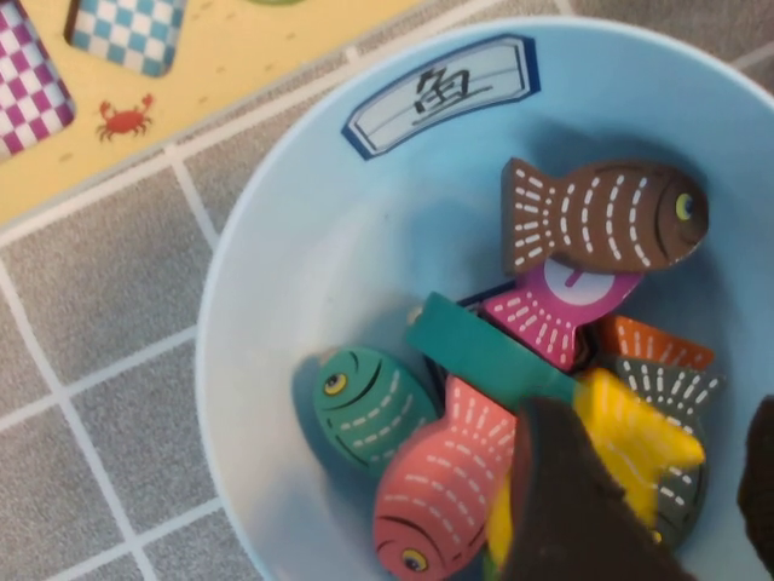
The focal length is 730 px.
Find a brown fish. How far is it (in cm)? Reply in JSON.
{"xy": [619, 214], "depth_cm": 14.5}
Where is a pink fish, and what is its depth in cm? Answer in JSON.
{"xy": [442, 481], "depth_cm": 14.3}
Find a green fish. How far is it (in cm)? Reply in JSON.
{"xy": [371, 404], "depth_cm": 15.5}
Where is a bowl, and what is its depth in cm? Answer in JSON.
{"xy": [369, 212], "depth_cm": 16.6}
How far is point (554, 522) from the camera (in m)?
0.074
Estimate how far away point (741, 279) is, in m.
0.153
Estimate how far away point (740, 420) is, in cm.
15.6
